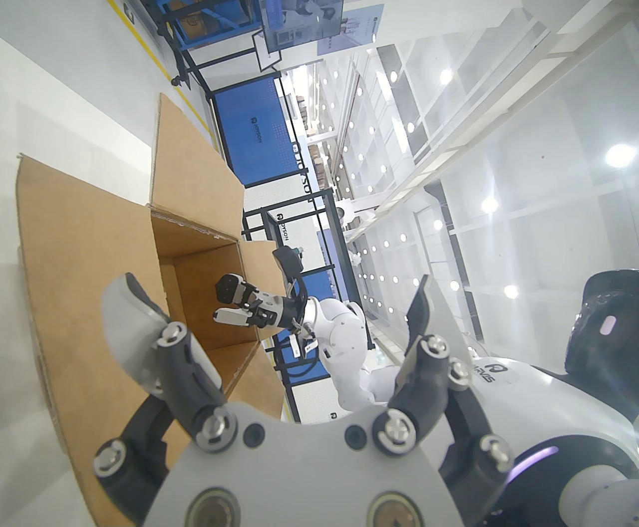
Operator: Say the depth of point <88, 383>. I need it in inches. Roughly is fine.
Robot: 5in
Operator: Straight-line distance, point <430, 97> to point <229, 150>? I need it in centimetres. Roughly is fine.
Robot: 381cm
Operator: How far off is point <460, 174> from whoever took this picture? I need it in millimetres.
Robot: 4483mm
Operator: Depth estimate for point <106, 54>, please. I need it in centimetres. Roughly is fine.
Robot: 136cm
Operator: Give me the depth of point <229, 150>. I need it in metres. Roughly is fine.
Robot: 3.47m
